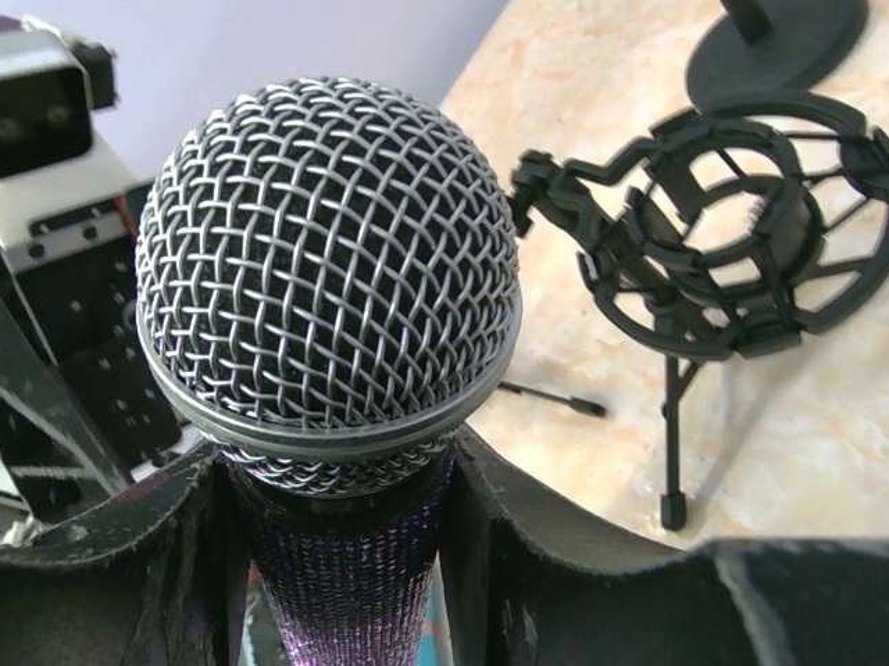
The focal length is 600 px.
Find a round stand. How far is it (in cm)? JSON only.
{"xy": [774, 47], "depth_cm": 40.5}
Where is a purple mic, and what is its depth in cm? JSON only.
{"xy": [328, 262], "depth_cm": 6.8}
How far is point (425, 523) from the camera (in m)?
0.106
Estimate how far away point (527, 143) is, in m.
0.607
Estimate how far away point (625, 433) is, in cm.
38.8
